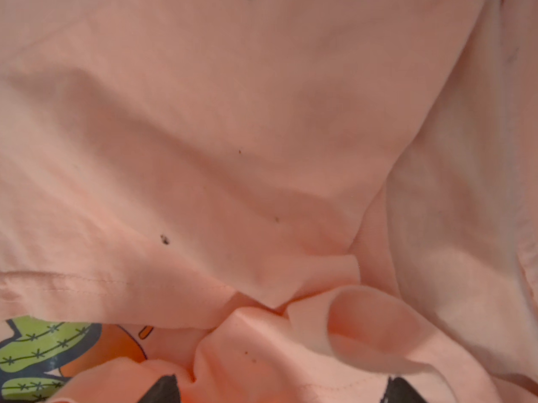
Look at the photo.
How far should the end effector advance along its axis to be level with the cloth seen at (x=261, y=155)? 5.4 cm
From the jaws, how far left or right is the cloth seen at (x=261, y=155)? 0.5 cm left
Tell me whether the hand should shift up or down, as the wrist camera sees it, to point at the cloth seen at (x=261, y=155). up
